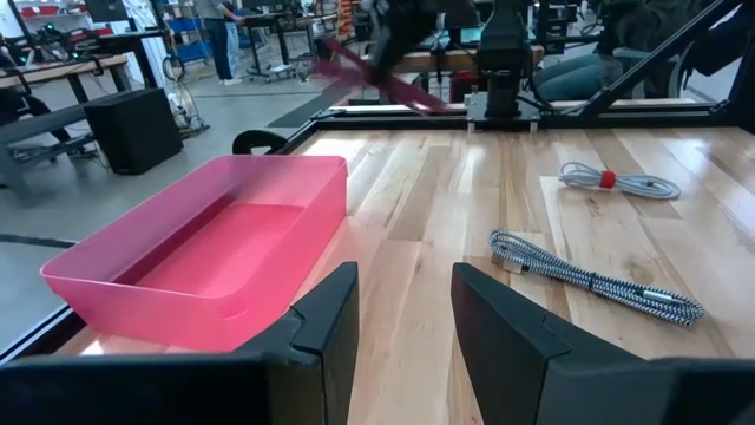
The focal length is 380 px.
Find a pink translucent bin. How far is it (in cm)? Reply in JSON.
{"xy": [184, 276], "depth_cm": 37.8}
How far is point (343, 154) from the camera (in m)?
0.647
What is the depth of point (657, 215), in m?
0.397
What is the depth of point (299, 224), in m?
0.333
